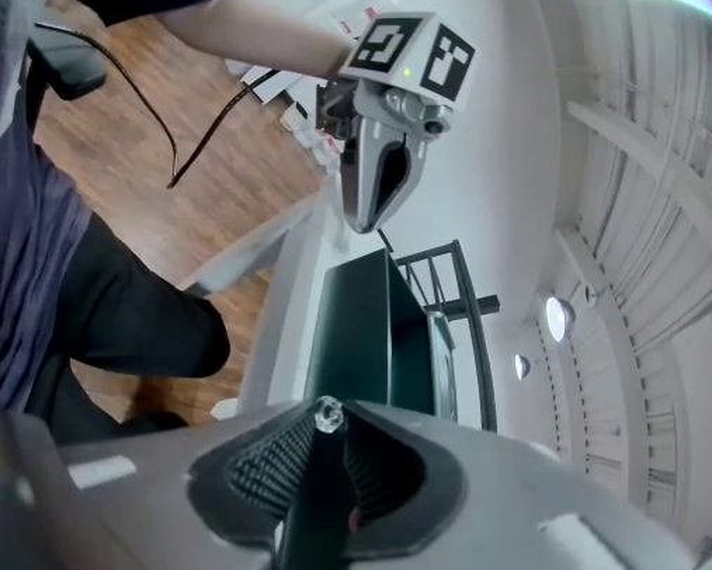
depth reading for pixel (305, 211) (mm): 257
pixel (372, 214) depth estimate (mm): 202
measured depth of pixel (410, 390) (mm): 202
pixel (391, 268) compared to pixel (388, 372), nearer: pixel (388, 372)
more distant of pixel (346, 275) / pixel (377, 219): pixel (377, 219)
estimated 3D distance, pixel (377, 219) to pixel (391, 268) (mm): 62
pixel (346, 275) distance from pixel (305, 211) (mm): 136
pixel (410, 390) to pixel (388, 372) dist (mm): 105
